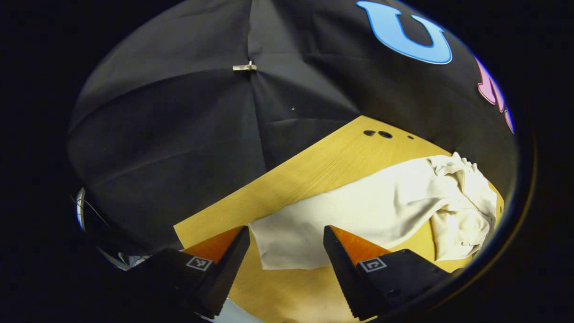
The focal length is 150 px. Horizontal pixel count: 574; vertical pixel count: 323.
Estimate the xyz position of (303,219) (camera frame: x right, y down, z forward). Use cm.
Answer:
(2.4, 9.5, 20.1)

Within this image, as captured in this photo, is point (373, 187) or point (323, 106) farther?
point (323, 106)

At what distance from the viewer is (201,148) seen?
20.12 inches

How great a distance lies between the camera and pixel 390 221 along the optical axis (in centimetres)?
17.8

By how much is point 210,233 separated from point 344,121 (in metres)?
0.652

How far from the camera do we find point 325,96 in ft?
1.875

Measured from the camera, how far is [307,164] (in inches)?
12.69

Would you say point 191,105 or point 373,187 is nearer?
point 373,187

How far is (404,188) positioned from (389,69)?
0.446 metres

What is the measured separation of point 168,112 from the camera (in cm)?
37.8

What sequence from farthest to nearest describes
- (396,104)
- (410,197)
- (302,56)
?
(302,56) → (396,104) → (410,197)

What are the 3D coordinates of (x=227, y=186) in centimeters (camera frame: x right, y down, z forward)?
(-26.7, 12.6, 63.4)

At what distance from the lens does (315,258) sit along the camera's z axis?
0.151 meters

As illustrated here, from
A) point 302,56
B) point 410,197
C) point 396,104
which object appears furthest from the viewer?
point 302,56

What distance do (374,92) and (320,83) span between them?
22.7 cm

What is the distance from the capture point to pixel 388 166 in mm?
299

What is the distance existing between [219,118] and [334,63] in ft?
1.666

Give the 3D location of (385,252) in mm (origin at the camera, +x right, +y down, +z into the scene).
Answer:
(73, 77, 75)

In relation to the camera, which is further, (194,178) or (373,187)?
(194,178)

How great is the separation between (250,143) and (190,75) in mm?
405

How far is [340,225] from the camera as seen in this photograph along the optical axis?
0.190 meters

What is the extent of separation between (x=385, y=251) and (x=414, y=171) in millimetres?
320

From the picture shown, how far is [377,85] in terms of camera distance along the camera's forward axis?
1.379 feet
